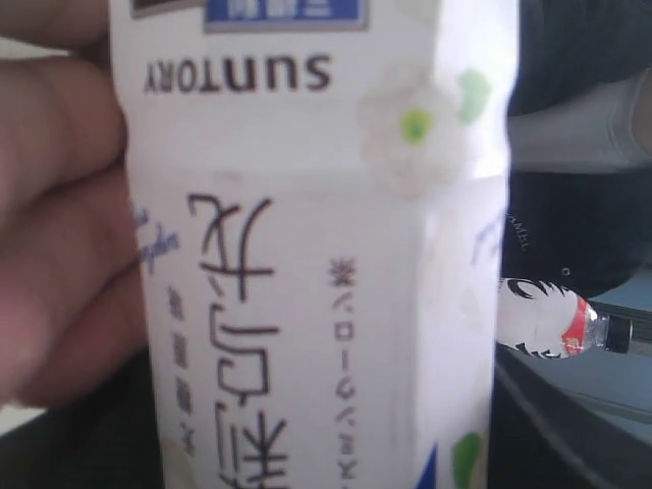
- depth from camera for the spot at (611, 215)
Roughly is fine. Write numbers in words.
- Six hundred five millimetres
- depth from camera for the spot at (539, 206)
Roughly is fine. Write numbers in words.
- Six hundred twenty-eight millimetres
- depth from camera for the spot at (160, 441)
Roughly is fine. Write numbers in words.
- Sixty-seven millimetres
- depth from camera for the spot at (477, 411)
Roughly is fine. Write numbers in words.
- Seventy-six millimetres
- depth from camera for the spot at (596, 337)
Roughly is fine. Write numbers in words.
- Four hundred twenty-eight millimetres
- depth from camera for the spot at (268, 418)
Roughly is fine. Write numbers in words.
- Sixty-eight millimetres
